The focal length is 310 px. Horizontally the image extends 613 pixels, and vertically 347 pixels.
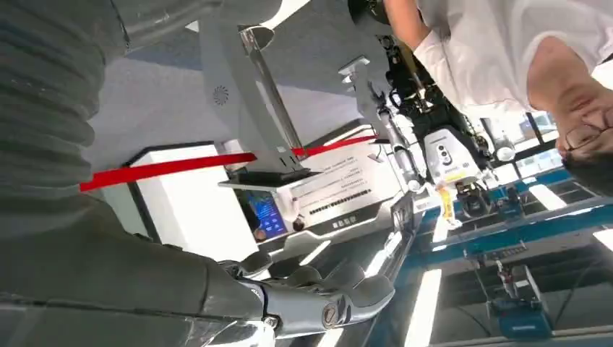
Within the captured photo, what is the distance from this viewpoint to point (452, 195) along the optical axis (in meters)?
1.987

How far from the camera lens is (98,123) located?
2354 mm

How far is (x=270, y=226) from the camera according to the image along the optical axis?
818.9 centimetres

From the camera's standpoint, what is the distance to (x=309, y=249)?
7914 mm

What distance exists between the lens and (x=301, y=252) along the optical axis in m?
7.946

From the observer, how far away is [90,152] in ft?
9.119
